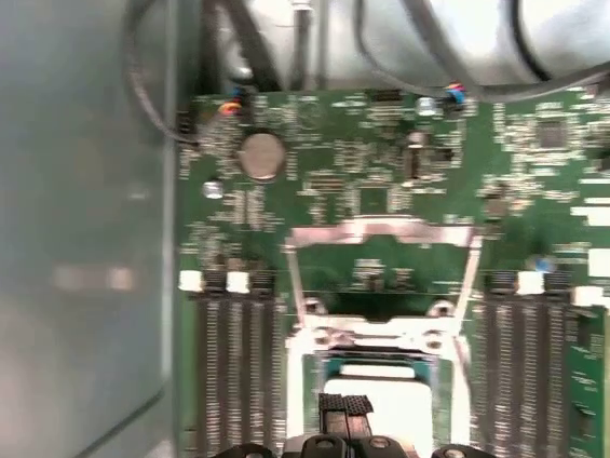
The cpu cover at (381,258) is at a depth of 18.5 centimeters.
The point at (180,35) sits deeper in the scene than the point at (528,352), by 2.6 centimeters.
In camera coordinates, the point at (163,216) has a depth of 19.0 centimeters.
